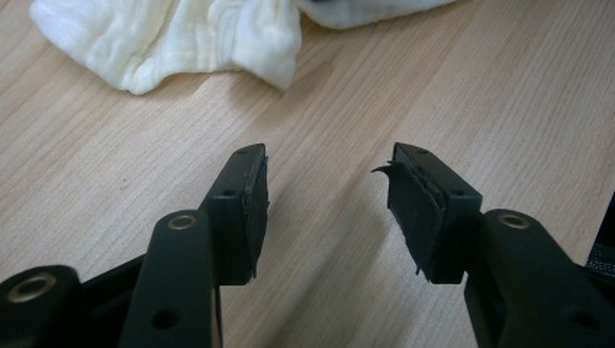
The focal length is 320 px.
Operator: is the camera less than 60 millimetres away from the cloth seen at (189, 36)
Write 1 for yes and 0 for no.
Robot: 0
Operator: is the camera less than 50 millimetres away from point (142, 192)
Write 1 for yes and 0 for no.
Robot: 0
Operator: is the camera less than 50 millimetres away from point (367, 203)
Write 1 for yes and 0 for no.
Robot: 0
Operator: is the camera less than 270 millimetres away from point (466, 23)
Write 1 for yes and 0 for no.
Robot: 1
